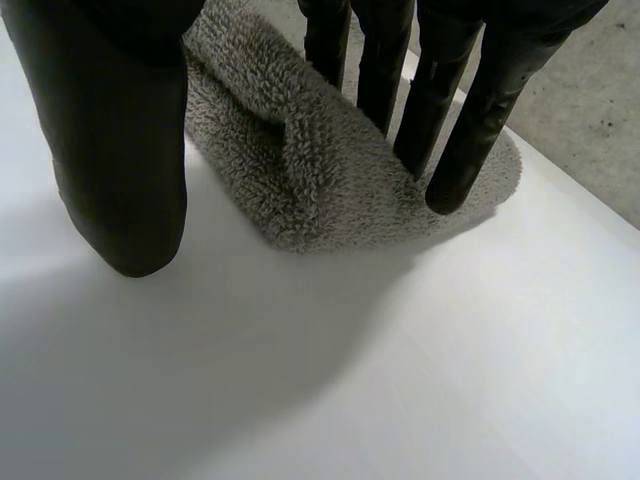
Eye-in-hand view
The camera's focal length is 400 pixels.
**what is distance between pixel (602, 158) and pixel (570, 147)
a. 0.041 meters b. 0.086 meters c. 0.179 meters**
a.

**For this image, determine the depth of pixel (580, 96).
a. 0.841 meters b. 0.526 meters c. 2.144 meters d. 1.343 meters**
b.

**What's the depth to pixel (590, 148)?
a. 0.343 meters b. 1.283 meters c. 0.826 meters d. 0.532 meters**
d.

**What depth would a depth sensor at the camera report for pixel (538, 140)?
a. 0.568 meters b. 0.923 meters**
a.

